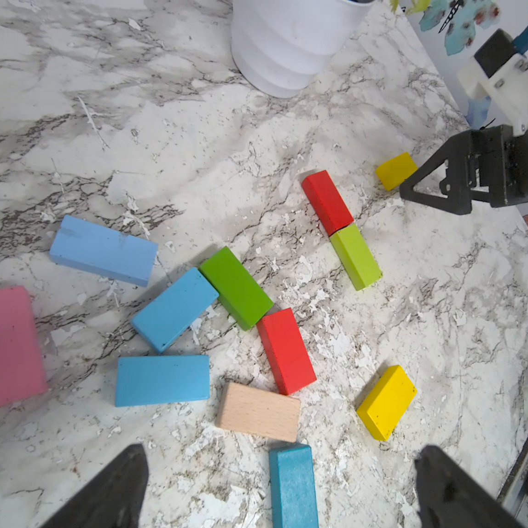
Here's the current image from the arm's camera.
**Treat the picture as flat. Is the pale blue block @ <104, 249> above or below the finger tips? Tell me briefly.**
The pale blue block @ <104, 249> appears above the finger tips in the picture.

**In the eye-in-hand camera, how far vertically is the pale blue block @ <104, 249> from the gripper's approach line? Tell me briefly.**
Just 1.2 cm up.

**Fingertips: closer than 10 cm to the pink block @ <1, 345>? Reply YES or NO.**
NO

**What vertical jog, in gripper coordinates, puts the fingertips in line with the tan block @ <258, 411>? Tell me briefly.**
Go 9.3 cm down.

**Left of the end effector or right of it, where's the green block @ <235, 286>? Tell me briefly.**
Looks like left.

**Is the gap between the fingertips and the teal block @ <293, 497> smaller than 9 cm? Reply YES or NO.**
NO

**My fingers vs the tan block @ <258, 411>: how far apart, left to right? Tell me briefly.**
1.5 cm left or so.

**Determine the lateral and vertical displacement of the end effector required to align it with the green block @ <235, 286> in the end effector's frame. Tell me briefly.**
Go 3.5 cm left and 2.6 cm down.

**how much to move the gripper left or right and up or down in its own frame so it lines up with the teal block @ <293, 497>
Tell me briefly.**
Move 0.9 cm right and 13.9 cm down.

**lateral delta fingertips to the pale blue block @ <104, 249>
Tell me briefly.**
Estimate: 11.8 cm left.

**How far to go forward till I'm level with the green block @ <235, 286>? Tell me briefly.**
About 15.4 cm.

